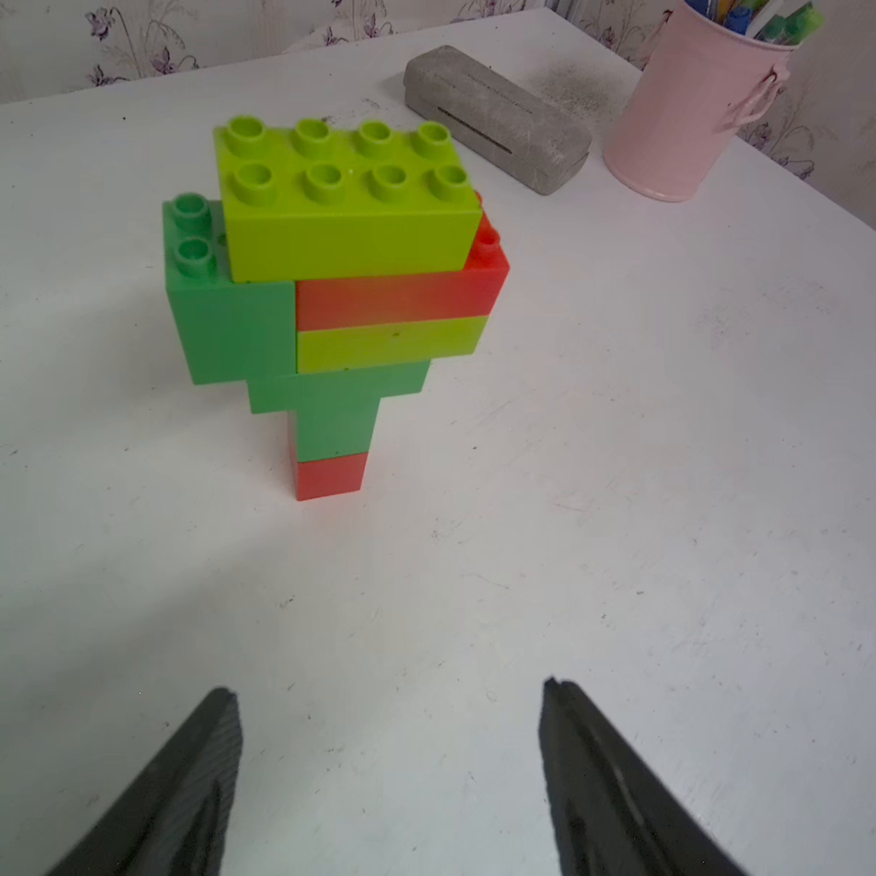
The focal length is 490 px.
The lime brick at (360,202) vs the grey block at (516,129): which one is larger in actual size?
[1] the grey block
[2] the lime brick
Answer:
1
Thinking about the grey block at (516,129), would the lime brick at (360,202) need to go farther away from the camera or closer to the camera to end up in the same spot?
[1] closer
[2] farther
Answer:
2
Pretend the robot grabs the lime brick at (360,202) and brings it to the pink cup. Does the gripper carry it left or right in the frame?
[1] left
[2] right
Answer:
2
